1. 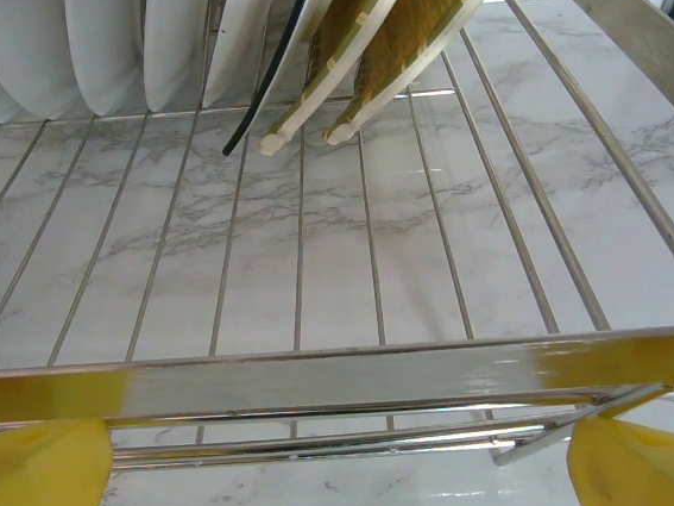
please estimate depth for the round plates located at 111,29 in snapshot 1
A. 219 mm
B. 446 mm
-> A. 219 mm
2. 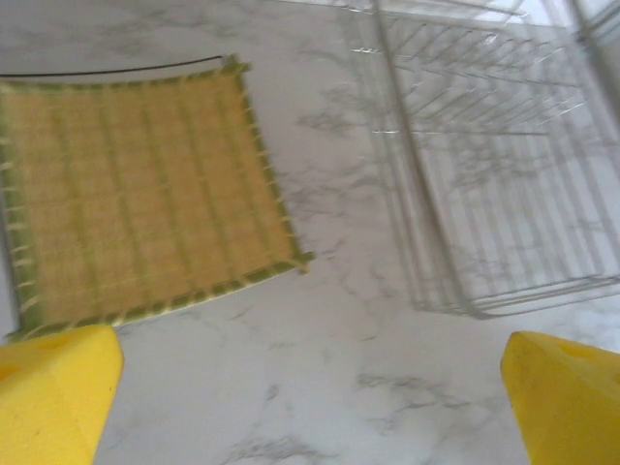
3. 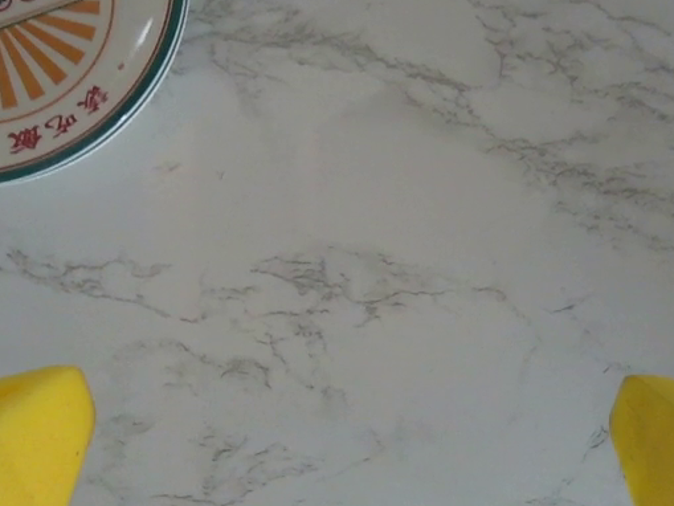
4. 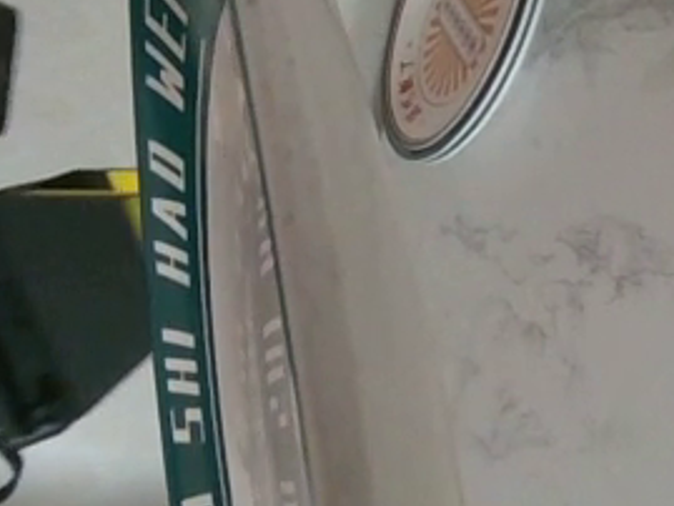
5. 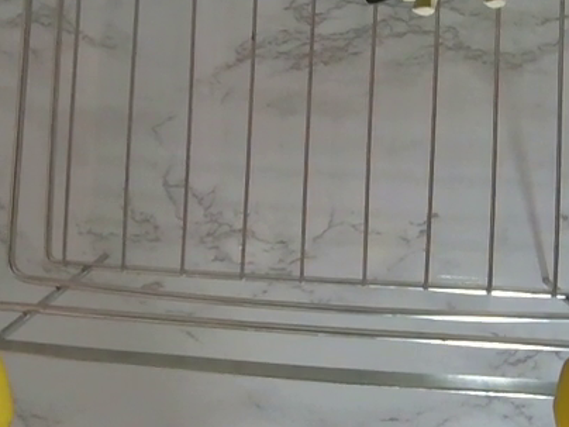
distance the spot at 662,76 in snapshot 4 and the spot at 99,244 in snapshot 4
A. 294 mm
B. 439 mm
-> A. 294 mm
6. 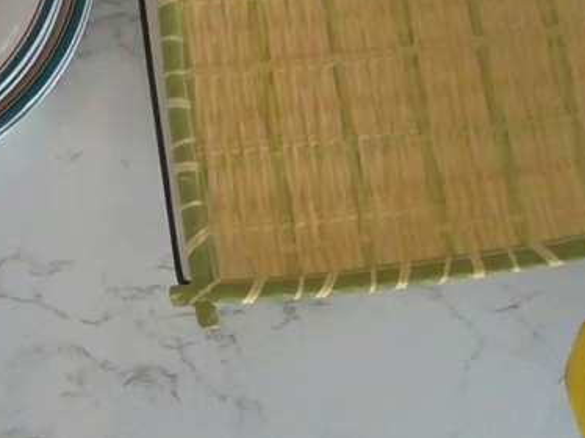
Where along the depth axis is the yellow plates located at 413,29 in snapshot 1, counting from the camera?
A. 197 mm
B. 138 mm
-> A. 197 mm
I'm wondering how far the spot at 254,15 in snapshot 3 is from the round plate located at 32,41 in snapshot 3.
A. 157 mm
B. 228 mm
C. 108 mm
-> C. 108 mm
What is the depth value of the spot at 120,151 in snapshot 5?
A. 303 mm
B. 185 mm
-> A. 303 mm
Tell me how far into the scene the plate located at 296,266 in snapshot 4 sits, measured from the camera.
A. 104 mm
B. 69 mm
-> B. 69 mm
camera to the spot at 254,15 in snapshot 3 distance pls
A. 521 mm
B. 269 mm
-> B. 269 mm
